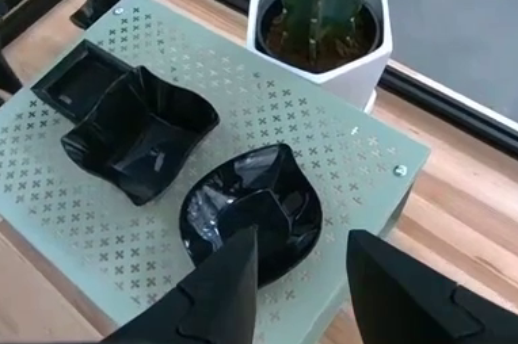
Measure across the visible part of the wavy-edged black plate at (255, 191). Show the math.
Real size ≈ 8.9 cm
Opposite edges: (191, 255), (311, 185)
Size in pixels = √((311 − 191)² + (255 − 185)²) = 139 px
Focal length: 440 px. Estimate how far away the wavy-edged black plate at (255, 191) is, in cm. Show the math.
Depth = focal length × real size ÷ size in pixels = 440 × 8.9 ÷ 139 = 28.2 cm
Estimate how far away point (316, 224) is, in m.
0.27
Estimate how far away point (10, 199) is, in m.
0.34
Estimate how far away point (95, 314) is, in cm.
44.0
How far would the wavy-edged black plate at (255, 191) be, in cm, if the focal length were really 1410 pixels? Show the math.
Depth = focal length × real size ÷ size in pixels = 1410 × 8.9 ÷ 139 = 90.3 cm
